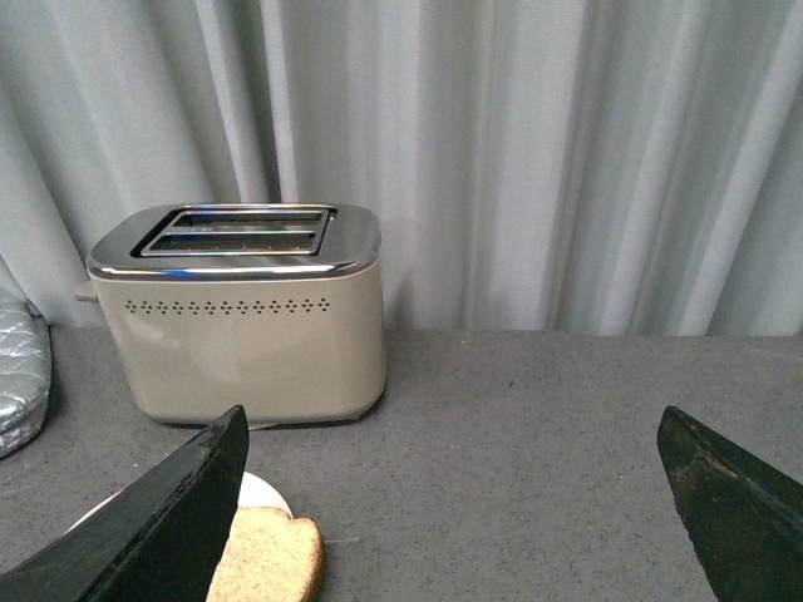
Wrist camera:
* **sideways offset of the bread seen at [265, 552] from fingertips:** Left by 10.5 cm
* **tool tip to the toaster seen at [245, 314]:** 34.2 cm
* **fingertip approach distance the bread seen at [265, 552]:** 14.0 cm
* **Tool tip up/down in camera frame to the bread seen at [265, 552]:** Down
